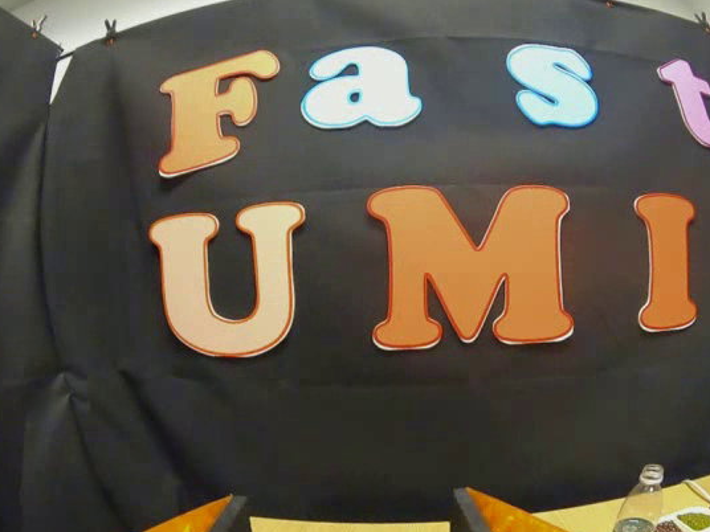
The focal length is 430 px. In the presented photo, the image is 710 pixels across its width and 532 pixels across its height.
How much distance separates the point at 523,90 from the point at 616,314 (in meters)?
0.54

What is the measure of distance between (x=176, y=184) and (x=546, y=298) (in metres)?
0.78

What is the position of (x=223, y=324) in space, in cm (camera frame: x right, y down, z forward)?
(-25.5, 12.6, 78.2)

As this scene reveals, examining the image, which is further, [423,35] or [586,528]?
[423,35]

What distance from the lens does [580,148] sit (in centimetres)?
73.2

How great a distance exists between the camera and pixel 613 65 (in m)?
0.74

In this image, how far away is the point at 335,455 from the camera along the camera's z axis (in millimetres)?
738

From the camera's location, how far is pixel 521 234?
0.72 meters

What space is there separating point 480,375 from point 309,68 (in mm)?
785

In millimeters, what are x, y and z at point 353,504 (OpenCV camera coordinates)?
(1, 544, 728)

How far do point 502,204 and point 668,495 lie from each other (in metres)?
0.74

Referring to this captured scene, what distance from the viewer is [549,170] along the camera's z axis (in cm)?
73.5

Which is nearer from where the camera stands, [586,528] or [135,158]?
[586,528]

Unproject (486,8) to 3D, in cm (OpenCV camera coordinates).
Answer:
(31.4, -70.2, 79.4)

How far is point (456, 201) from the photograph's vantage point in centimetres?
74.9

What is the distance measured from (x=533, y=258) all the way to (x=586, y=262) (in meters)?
0.11

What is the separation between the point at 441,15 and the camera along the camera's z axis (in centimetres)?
80.4

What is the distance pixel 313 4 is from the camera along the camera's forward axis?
84.8 centimetres

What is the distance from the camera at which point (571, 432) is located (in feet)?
2.25

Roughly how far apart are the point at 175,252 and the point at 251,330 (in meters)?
0.24
